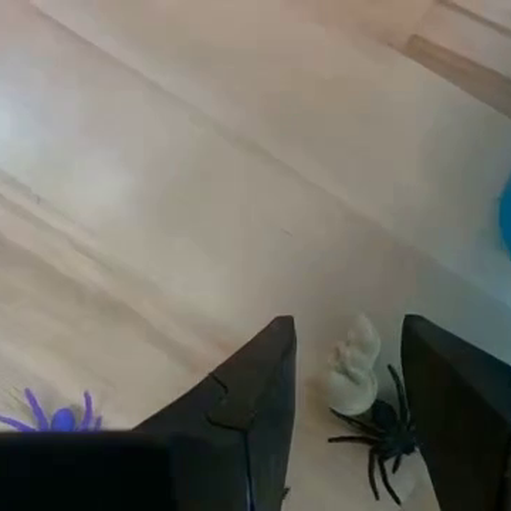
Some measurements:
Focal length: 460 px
Relative to the gripper's current aim, how far over and up or down is the purple spider located at (58,418)? Answer in a sentence.
Go 0.083 m left and 0.035 m down.
How far off is the black spider located at (383,425) from the fingertips in each gripper direction? Reply in plain English.
0.009 m right, 0.032 m down and 0.006 m forward, relative to the hand.
In the direction the gripper is pointing, how far off is the pale whitish ghost trinket located at (351,372)? Tell me briefly.
Roughly 0.011 m ahead of the tips.
Up or down, and how much, to bring the fingers in line with the pale whitish ghost trinket located at (351,372) in the wrist camera picture? Answer in a sentence.
Jog 0.019 m down.
If the hand keeps moving straight where it points, how far until the fingertips are level with the purple spider located at (58,418)? Tell me briefly.
Approximately 0.011 m.
